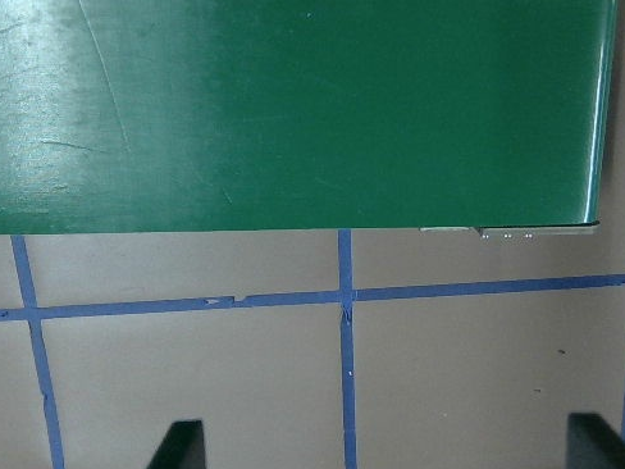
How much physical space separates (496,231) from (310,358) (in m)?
0.191

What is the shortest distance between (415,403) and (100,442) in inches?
10.49

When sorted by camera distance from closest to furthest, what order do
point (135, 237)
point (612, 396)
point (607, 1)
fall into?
point (607, 1) → point (135, 237) → point (612, 396)

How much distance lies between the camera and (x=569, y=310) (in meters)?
0.476

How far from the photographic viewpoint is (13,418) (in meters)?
0.506

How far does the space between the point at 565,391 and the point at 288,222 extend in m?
0.294

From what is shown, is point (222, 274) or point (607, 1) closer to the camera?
point (607, 1)

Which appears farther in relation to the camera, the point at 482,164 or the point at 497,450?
the point at 497,450

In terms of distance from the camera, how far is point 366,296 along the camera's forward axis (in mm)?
473

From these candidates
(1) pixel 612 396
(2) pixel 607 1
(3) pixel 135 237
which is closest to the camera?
(2) pixel 607 1

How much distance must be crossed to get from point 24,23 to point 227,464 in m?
0.374

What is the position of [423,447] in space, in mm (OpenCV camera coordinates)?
(95, 183, 515)

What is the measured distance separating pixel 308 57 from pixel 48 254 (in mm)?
257

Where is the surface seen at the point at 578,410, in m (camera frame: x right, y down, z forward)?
(0.227, 0.151, 0.504)

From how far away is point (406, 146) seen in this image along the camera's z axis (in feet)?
1.203

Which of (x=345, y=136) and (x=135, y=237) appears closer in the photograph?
(x=345, y=136)

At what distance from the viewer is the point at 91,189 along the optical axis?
375 millimetres

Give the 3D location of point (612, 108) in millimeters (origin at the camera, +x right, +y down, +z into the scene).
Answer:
(221, -93, 427)

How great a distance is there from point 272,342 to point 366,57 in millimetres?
243

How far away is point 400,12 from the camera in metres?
0.344

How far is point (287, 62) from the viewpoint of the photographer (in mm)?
353

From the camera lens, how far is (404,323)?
0.480 m

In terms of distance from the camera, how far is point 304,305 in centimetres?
47.5
